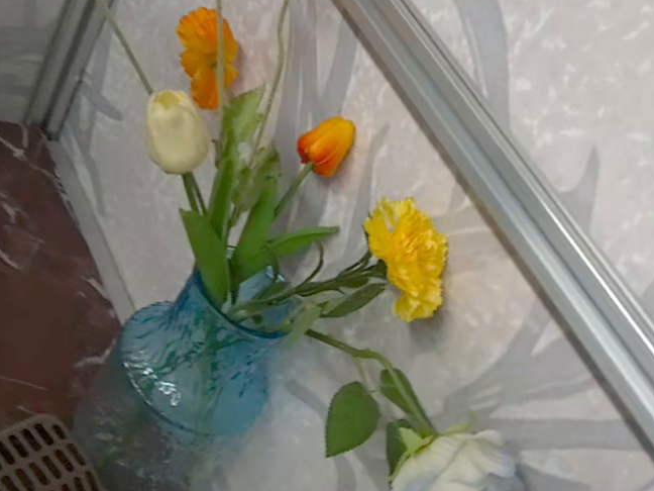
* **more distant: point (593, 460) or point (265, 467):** Point (265, 467)
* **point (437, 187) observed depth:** 469 mm
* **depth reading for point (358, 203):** 521 mm
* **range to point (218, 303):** 495 mm
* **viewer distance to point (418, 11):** 482 mm
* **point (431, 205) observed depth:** 472 mm
